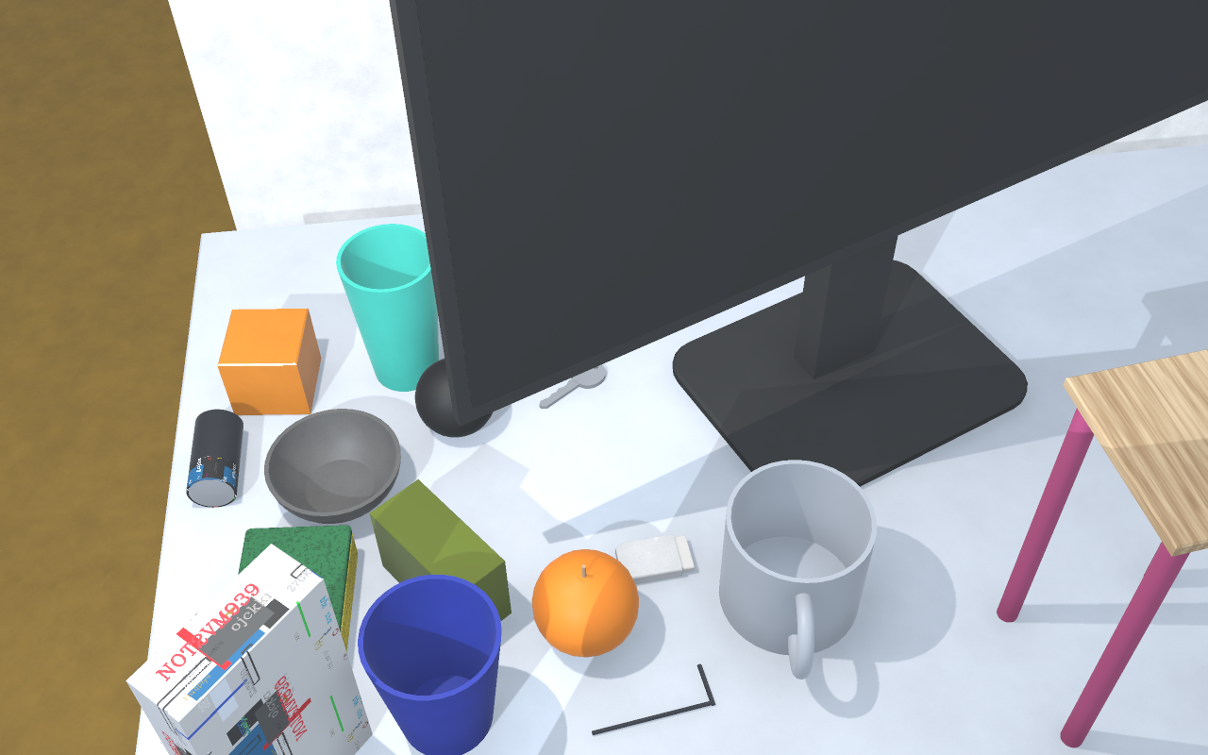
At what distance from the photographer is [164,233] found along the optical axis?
245.1 cm

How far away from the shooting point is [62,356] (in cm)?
224.7

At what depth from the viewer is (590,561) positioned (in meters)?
0.796

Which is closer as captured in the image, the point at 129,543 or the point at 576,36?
the point at 576,36

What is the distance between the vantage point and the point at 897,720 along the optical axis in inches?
31.02

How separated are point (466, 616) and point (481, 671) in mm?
60

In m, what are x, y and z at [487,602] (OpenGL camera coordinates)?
(-0.065, -0.126, -0.738)

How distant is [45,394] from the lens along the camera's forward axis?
2190mm

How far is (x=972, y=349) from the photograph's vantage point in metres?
0.973

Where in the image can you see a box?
(257, 671)

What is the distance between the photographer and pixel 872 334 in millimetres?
956

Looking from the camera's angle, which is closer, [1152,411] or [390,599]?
[1152,411]

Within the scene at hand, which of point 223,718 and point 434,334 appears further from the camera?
point 434,334

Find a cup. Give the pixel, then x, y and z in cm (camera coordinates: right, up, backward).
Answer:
(393, 311), at (-14.3, 4.5, -89.3)

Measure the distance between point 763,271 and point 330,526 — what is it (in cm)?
32.2

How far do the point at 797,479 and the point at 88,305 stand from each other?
1.835 metres

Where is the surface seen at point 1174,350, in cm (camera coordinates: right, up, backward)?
(42.7, 2.0, -98.3)

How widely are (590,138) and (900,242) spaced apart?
471 millimetres

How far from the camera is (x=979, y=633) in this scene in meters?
0.826
